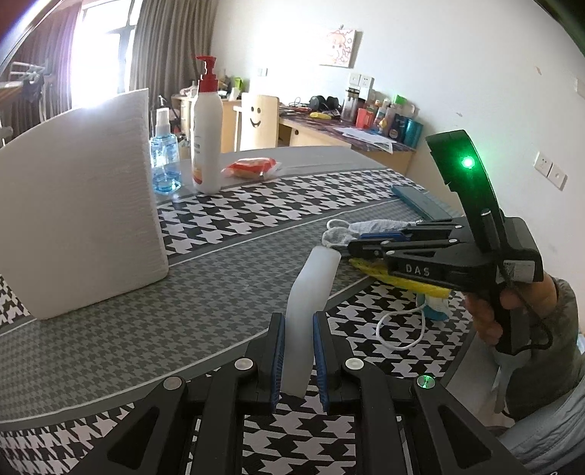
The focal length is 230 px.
How far off is the surface at (x=381, y=169) from whoever took this picture?
(A) 0.19 meters
(B) 0.32 meters
(C) 0.55 meters
C
Work out which of the surface at (x=356, y=83) and the surface at (x=478, y=255) is closer to the camera.
(A) the surface at (x=356, y=83)
(B) the surface at (x=478, y=255)
B
Which has the larger distance to the camera, the surface at (x=344, y=112) or the surface at (x=234, y=101)?
(A) the surface at (x=234, y=101)
(B) the surface at (x=344, y=112)
A
What's the range from the camera to the surface at (x=416, y=328)?
(A) 0.18 meters
(B) 0.27 meters
A
